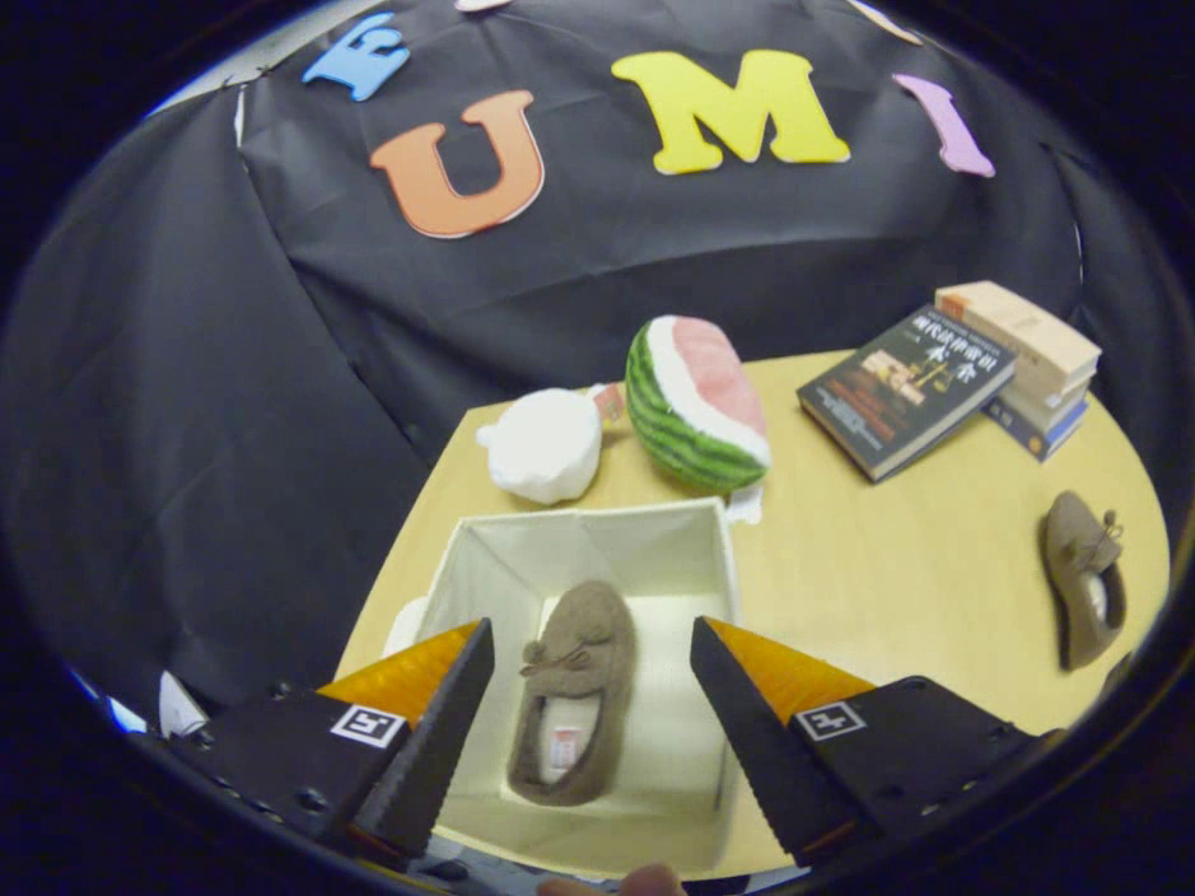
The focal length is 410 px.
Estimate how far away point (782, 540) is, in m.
0.37
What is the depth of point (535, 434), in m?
0.45
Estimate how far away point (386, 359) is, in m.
0.81
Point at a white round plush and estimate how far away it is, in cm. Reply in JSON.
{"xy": [542, 442], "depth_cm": 44.7}
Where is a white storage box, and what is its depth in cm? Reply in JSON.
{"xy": [656, 550], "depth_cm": 28.6}
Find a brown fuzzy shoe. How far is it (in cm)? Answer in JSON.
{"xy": [582, 656], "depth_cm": 29.7}
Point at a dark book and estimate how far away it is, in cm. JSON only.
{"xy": [910, 385], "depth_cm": 37.4}
